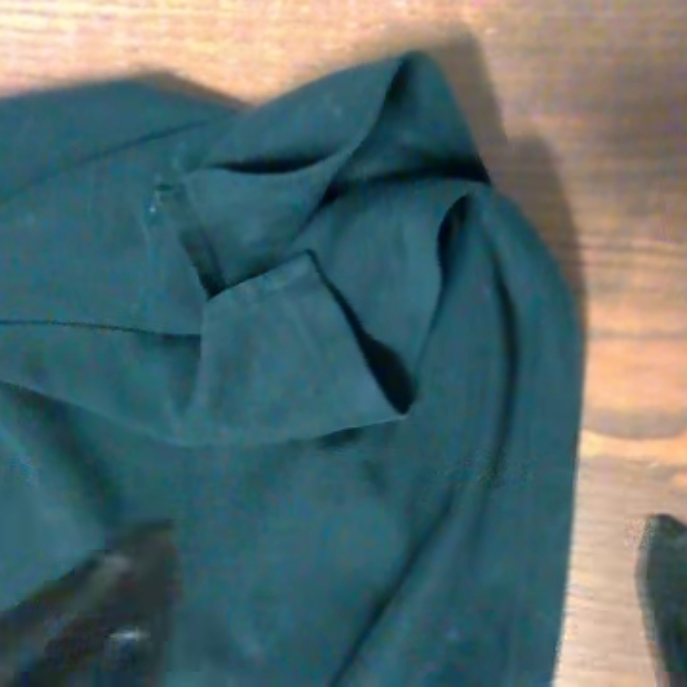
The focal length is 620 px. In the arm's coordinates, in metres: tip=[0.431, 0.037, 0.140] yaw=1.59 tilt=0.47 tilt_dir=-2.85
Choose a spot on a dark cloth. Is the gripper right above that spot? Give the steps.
Dark cloth: pixel (184, 308)
Spot straight below the gripper: (458, 439)
Gap right in the picture ≈ -0.109 m
Gap up in the picture ≈ 0.051 m
Picture right, in the arm's axes = (cos(yaw), sin(yaw)) = (cos(1.59), sin(1.59)) = (-0.019, 1.000)
Picture up, in the arm's axes = (-sin(yaw), cos(yaw)) = (-1.000, -0.019)
Move = gap right × picture right + gap up × picture up = -0.109 × (-0.019, 1.000) + 0.051 × (-1.000, -0.019) = (-0.049, -0.110) m
Target = tip + move = (0.431, 0.037) + (-0.049, -0.110) = (0.382, -0.073) m
Length of the move = √((-0.049)² + (-0.110)²) = 0.120 m
Lined up (within 0.02 m)? 0.120 ≥ 0.02, so no
